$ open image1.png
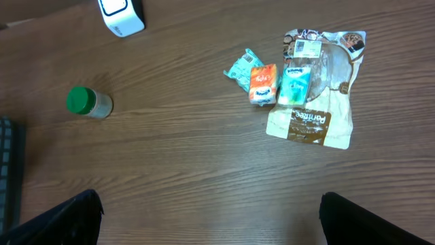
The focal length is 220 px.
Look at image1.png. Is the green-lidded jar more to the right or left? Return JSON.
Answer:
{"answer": "left"}
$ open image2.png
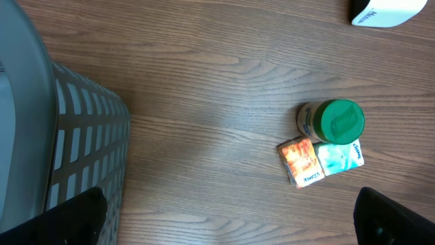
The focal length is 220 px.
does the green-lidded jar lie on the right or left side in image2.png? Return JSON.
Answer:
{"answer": "right"}
